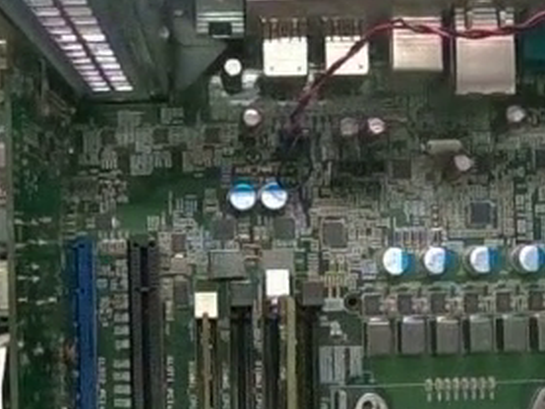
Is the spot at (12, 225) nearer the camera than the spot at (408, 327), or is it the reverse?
spot at (12, 225)

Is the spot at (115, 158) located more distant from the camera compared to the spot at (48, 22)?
Yes

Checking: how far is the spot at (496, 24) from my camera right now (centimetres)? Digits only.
21.9

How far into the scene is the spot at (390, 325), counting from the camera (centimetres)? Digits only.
23.9

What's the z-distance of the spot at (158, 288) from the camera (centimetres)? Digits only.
23.3

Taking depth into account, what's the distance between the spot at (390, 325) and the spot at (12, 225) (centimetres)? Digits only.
12.2

